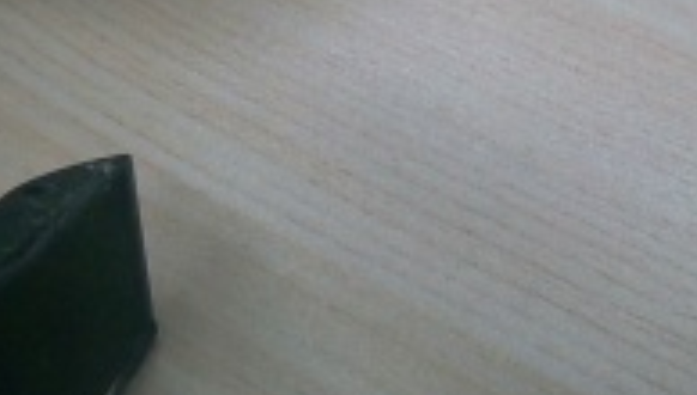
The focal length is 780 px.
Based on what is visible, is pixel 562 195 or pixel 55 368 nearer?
pixel 55 368

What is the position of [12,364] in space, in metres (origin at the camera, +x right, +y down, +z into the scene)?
(-0.026, 0.013, 0.066)

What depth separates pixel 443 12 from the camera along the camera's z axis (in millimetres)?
115

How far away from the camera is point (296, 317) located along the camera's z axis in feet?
0.330

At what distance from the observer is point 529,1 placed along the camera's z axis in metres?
0.114

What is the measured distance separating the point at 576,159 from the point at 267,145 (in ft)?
0.139

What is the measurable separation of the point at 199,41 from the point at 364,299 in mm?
47

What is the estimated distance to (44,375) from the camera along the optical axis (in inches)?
2.77

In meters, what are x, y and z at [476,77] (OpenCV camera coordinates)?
(0.018, -0.017, 0.110)

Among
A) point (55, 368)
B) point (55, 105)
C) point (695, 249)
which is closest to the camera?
point (55, 368)

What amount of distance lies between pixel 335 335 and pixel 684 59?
62 millimetres

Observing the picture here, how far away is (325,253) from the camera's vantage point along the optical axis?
10.3 centimetres

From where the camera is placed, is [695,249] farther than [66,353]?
Yes

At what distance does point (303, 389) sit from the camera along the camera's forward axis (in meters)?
0.097

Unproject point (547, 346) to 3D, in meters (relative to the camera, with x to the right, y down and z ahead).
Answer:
(0.025, 0.018, 0.095)

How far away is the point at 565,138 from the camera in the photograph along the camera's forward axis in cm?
10.5

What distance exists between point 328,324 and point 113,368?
2.8cm

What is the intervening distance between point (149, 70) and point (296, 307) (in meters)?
0.043

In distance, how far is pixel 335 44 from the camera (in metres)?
0.115

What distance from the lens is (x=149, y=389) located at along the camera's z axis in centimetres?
10.0

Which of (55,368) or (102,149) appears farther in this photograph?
(102,149)

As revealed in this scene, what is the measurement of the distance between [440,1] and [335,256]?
0.138 ft

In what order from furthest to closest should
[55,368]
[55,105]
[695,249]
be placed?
1. [55,105]
2. [695,249]
3. [55,368]
